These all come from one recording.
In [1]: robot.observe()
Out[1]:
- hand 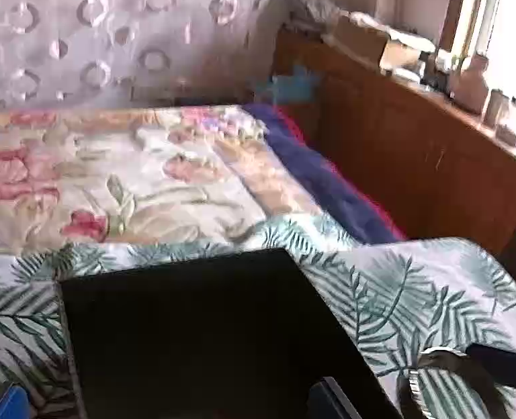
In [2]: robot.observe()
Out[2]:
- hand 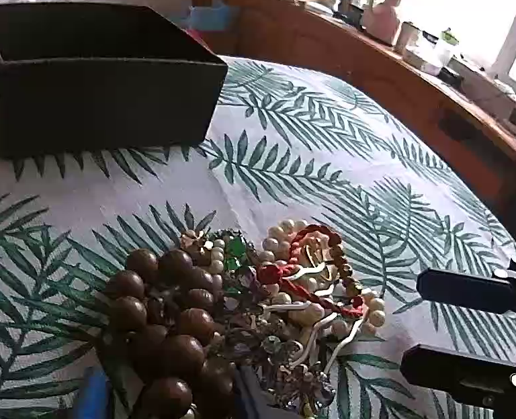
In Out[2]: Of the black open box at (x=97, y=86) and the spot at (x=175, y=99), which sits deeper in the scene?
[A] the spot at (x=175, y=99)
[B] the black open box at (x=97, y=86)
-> A
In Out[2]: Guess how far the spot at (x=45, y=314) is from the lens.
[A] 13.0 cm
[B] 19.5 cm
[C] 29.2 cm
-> A
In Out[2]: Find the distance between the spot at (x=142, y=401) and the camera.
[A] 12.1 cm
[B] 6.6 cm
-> A
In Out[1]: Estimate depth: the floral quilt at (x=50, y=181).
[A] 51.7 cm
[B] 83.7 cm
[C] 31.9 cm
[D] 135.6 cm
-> B
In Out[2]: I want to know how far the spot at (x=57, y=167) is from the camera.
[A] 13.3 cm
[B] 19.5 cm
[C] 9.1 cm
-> B
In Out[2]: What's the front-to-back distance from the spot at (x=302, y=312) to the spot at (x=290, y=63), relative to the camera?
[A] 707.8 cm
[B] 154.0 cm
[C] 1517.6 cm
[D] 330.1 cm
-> B
